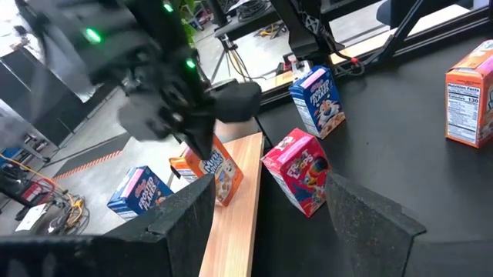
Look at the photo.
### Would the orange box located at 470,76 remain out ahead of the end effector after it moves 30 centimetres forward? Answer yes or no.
no

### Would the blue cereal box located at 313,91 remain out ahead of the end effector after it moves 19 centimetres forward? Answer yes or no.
yes

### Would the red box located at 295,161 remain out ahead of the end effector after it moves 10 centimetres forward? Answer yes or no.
yes

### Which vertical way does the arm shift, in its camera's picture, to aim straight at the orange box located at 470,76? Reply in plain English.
It has to go up to point at the orange box located at 470,76.

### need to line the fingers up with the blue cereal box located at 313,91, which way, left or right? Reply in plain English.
My answer: right.

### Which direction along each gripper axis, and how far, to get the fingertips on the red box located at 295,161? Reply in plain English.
Measured from the fingertips in the end effector's frame, the red box located at 295,161 lies 5.2 centimetres right, 8.6 centimetres down and 21.2 centimetres forward.

